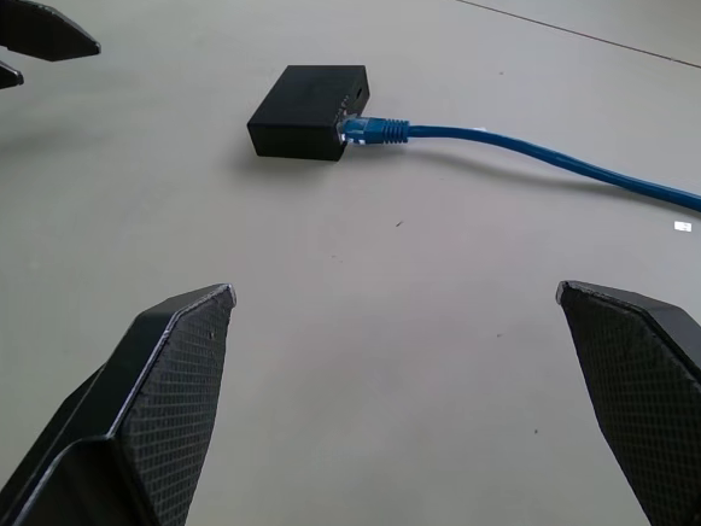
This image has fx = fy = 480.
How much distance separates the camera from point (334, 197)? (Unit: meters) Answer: 0.208 meters.
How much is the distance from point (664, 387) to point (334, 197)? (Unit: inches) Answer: 6.2 inches.
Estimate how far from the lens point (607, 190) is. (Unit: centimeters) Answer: 17.9 centimeters.
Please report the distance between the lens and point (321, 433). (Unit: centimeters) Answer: 12.6 centimeters.
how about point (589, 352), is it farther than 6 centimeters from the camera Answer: Yes.
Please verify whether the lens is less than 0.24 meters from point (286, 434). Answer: Yes.
